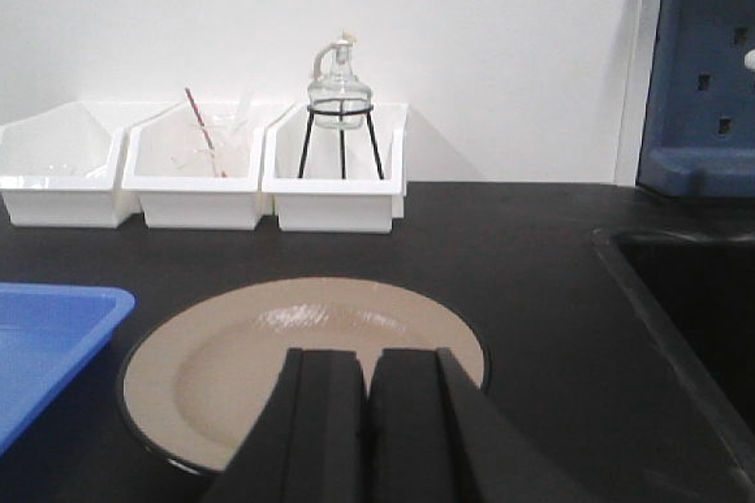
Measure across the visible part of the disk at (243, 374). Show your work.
True size ≈ 21.7 cm
Edges: (128, 413), (446, 308)
Size in pixels = √((446 - 128)² + (413 - 308)²) = 335 px
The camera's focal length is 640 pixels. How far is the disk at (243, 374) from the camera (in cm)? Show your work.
Depth = focal length × true size / size in pixels = 640 × 21.7 / 335 = 41.5 cm
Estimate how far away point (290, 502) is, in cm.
7.7
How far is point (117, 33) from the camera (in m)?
0.870
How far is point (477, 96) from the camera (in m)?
0.867
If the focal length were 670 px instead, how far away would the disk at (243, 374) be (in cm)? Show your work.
Depth = focal length × true size / size in pixels = 670 × 21.7 / 335 = 43.4 cm
